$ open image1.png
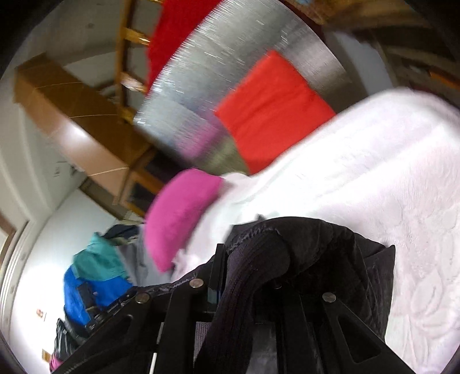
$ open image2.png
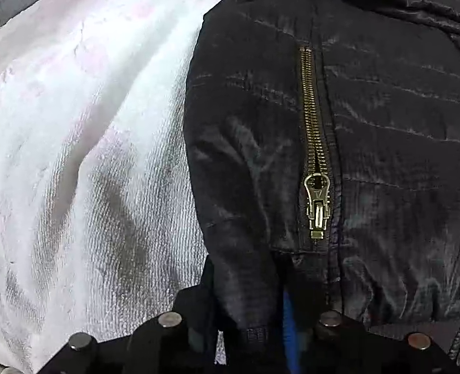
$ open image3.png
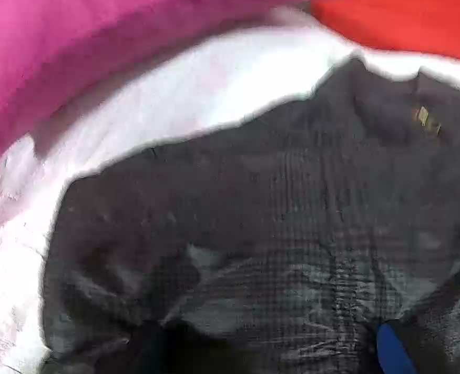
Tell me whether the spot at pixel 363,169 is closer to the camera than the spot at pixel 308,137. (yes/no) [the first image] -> Yes
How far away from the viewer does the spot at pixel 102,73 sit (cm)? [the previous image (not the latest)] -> 20.3
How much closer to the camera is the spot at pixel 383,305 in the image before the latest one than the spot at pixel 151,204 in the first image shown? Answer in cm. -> 95.3
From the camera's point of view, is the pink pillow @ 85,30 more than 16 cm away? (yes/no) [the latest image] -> Yes
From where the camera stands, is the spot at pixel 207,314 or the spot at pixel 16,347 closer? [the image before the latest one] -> spot at pixel 207,314
